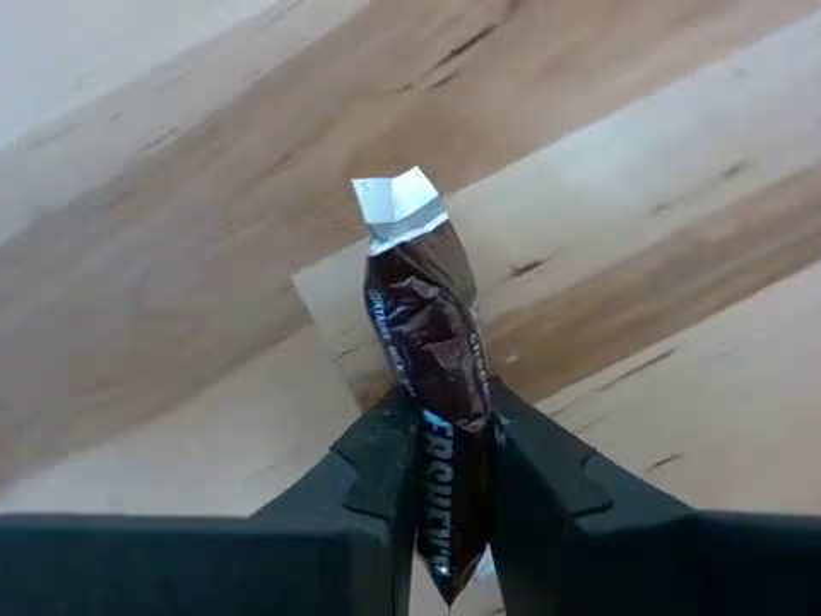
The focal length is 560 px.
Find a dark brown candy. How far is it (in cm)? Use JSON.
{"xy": [431, 367], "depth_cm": 8.4}
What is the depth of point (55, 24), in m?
0.090
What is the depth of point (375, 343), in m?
0.098
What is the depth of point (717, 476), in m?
0.103
